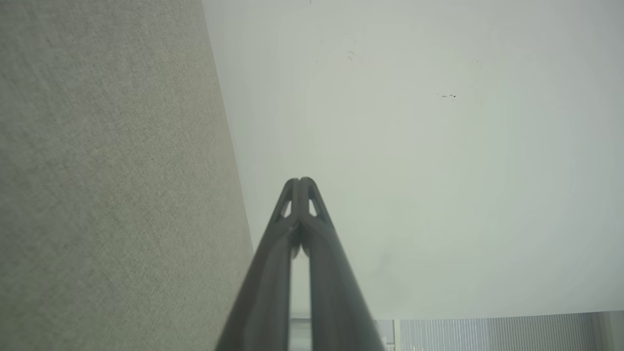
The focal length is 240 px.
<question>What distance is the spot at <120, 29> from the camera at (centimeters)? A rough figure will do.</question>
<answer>17 cm, roughly.</answer>
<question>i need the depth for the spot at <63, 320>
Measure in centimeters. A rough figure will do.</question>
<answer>13 cm, roughly.</answer>
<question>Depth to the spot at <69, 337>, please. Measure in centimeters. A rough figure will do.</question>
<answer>Close to 13 cm.</answer>
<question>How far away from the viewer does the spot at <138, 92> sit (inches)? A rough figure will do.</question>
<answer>Around 7 in.</answer>
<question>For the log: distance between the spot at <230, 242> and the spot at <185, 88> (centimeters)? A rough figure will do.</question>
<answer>Roughly 25 cm in a straight line.</answer>
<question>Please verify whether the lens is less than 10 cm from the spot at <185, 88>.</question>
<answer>no</answer>
